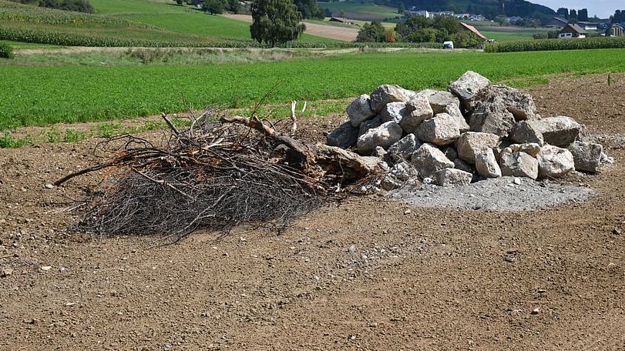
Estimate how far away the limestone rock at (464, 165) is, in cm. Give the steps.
Endpoints: (453, 160), (475, 172)
Actual size: about 39.9 cm
Apparent size = sqrt((475 - 453)^2 + (172 - 160)^2) = 25 px
Focal length: about 680 px
Distance = focal length * actual size / apparent size = 680 * 39.9 / 25 = 1085.3 cm
